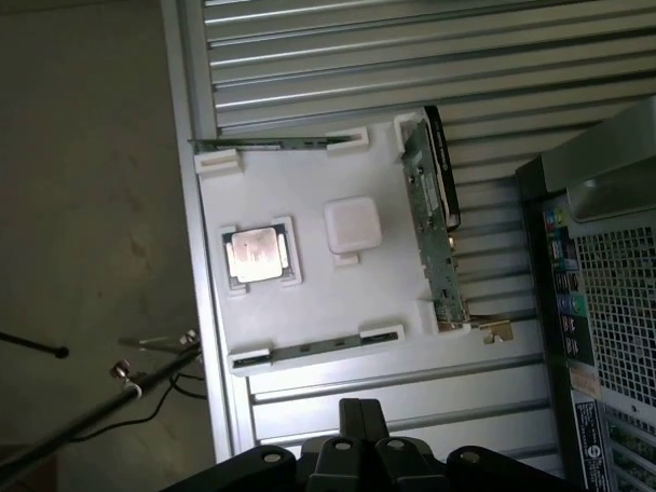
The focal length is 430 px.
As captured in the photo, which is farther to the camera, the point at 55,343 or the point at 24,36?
the point at 24,36

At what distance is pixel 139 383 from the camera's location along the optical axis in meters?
0.55

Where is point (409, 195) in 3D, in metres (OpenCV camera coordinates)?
(0.070, -0.043, 0.364)

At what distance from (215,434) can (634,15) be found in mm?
532

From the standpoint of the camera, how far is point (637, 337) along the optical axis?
26.4cm

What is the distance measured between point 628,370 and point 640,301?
5.0 centimetres

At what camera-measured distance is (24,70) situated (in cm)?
130.8

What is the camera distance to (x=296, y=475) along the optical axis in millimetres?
101

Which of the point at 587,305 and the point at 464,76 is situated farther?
the point at 464,76

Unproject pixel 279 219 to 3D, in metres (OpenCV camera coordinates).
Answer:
(-0.040, -0.022, 0.360)

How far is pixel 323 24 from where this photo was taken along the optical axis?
39.0 centimetres

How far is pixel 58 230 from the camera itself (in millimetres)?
1265

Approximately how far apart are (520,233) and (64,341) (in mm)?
1313

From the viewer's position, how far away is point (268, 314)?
36.4 centimetres

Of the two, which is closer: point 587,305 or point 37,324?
point 587,305

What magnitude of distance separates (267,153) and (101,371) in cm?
113.7

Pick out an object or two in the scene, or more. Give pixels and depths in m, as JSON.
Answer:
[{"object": "card", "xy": [433, 231], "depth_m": 0.318}, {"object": "ram", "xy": [313, 346], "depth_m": 0.351}, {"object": "similar strip", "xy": [276, 145], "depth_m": 0.359}, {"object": "processor", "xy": [254, 254], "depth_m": 0.354}, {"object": "white tray", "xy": [309, 305], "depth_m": 0.363}, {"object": "slatted table", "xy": [371, 52], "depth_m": 0.387}]

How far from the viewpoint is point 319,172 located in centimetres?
37.2
